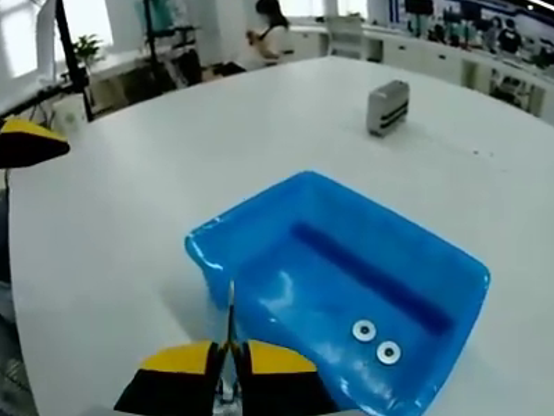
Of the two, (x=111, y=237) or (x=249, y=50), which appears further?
(x=249, y=50)

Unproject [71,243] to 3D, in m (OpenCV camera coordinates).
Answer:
(-0.207, 0.038, 0.244)

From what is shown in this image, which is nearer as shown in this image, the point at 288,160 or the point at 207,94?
the point at 288,160

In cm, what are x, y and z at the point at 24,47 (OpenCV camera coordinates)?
(-317.7, -212.7, 229.5)

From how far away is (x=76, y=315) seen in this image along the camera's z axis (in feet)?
0.586

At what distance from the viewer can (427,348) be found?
161 millimetres

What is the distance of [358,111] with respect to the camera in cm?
51.5

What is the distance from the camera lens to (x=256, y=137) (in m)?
0.421

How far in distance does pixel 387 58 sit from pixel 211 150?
2.555 m

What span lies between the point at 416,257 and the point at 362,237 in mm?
46

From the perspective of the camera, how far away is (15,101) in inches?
18.25

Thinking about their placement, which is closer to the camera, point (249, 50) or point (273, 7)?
point (273, 7)

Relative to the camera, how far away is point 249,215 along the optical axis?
0.208 m

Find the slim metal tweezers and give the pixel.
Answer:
(231, 316)

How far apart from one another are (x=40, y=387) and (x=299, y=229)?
0.794 feet

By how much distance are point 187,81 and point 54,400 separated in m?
2.505

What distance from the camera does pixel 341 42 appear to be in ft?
8.456

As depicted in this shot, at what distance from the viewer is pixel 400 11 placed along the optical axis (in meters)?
5.345
